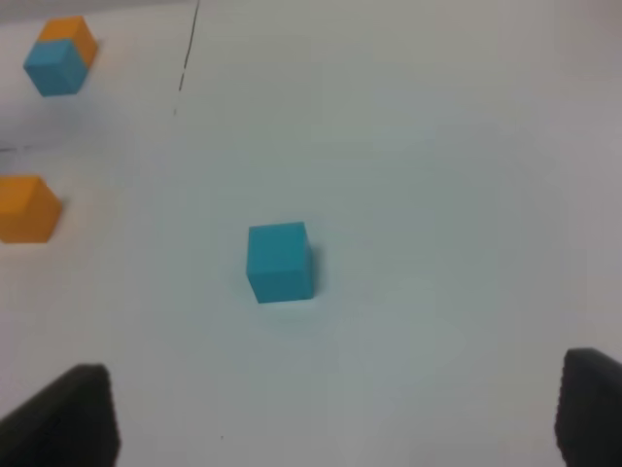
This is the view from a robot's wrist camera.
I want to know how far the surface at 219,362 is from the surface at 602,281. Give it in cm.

26.1 centimetres

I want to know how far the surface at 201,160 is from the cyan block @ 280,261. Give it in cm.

16.6 centimetres

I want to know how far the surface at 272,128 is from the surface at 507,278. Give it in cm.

24.4 centimetres

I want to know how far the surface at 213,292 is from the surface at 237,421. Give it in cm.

9.9 centimetres

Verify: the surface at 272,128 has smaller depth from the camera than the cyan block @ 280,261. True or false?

false

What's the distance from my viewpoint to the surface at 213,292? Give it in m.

0.426 metres

